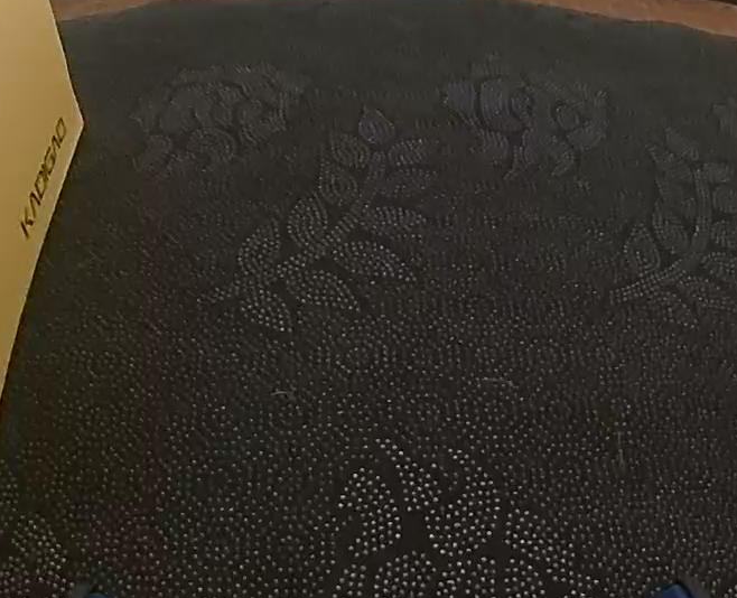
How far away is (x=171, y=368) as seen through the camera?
24.5cm

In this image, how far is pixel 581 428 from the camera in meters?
0.232

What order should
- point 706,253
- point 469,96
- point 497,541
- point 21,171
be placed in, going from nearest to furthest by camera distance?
point 497,541
point 21,171
point 706,253
point 469,96

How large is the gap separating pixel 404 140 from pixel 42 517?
0.767ft

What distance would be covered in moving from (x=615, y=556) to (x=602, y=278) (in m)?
0.121

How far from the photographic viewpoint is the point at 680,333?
262 millimetres

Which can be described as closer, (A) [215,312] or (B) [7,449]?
(B) [7,449]

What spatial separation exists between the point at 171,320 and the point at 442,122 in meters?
0.172

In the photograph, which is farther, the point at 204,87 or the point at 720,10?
the point at 720,10

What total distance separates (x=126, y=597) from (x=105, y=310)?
0.117m

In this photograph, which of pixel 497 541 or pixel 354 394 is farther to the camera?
pixel 354 394

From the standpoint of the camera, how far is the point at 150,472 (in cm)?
21.8

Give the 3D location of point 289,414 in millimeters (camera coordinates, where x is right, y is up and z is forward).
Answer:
(-27, -40, 233)

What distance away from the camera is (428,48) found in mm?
391

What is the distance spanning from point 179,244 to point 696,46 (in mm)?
378

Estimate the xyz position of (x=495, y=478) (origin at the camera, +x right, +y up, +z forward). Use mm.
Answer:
(42, -59, 220)

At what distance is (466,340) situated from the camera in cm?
25.6

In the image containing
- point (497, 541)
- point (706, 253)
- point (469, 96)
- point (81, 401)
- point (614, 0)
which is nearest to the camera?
point (497, 541)

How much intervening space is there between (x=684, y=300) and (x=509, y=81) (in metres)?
0.167

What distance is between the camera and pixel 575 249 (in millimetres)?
289

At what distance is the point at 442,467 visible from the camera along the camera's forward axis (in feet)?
0.728

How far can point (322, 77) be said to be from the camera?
0.367 metres

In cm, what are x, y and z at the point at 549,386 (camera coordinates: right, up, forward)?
(6.6, -3.1, 24.4)
